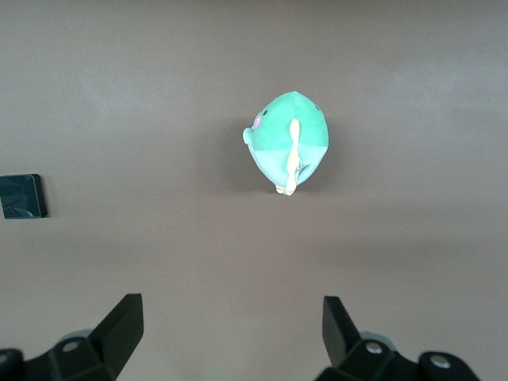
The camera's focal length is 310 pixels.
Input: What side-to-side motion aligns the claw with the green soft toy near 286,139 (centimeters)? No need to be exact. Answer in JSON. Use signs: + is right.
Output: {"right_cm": 5}
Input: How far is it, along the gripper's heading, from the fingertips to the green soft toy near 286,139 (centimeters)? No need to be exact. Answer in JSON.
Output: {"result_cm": 23}
